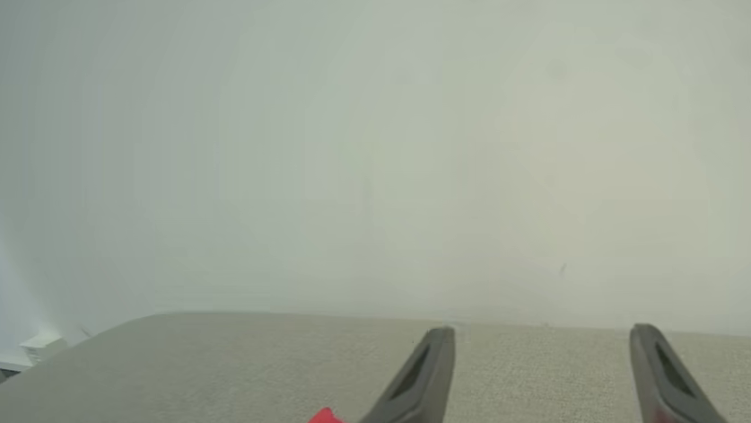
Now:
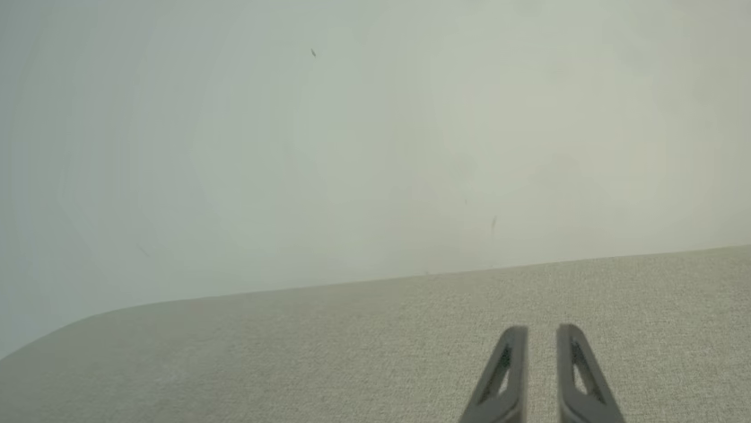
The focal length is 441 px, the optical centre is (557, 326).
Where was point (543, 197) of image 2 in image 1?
[622, 250]
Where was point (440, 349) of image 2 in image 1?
out of view
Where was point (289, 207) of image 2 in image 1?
[359, 230]
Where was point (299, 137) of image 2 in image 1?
[378, 162]
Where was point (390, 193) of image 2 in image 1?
[462, 228]
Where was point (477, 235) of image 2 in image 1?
[546, 281]
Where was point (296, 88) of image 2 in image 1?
[381, 113]
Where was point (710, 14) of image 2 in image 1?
out of view
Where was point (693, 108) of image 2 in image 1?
out of view
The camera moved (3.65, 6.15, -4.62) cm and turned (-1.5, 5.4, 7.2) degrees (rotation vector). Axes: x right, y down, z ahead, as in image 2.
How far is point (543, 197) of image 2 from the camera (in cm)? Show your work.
Same point in image 1: (622, 250)
Lens distortion: small
Corrected for the turn = (622, 250) rotated by (1.5, -5.4, -7.2) degrees = (570, 234)
Parallax in y = 234 - 197 = 37 px
Pixels from centre = 234 - 326 = -92 px
Depth = (focal length * move down - pixels from centre * move ahead) / parallax = (441 * 6.15 - (-92) * (-4.62)) / 37 = (2712.15 - 425.04) / 37 = 2287.11 / 37 = 61.8 cm
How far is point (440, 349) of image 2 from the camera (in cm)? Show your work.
Same point in image 1: out of view, so can't triangulate
Depth by eye ≈ 32.8 cm
